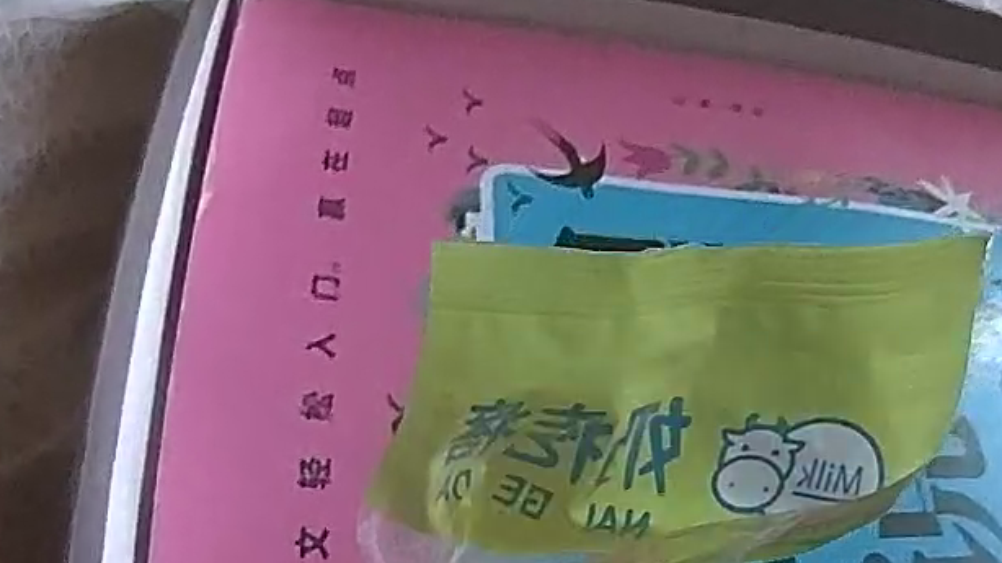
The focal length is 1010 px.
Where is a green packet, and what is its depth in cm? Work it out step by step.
Pixel: (673, 408)
Opposite edges: (407, 408), (957, 399)
Span in pixels = √((957 − 407)² + (408 − 399)²) = 550 px
Actual span ≈ 6.2 cm
Distance = focal length × actual span / span in pixels = 1010 × 6.2 / 550 = 11.4 cm
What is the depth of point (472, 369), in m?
0.11
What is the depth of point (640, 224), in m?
0.21
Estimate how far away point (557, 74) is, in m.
0.23
